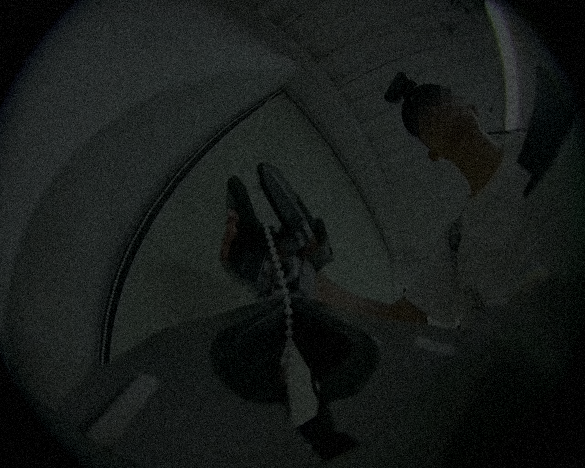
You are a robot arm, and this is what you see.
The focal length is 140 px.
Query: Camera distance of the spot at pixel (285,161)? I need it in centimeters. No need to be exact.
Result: 53
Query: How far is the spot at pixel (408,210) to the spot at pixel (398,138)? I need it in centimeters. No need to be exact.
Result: 127
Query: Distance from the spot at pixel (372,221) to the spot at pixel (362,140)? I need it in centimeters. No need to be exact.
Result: 103
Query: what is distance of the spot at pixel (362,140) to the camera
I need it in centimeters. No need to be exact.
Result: 108
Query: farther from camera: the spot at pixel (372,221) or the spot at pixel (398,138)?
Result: spot at pixel (372,221)
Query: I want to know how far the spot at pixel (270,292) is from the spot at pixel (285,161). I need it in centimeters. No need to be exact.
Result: 53
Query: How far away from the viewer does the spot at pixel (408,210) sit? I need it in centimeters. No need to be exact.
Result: 181
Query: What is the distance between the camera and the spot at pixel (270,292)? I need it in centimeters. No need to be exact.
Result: 15
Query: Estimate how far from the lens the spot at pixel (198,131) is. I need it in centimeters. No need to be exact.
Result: 27
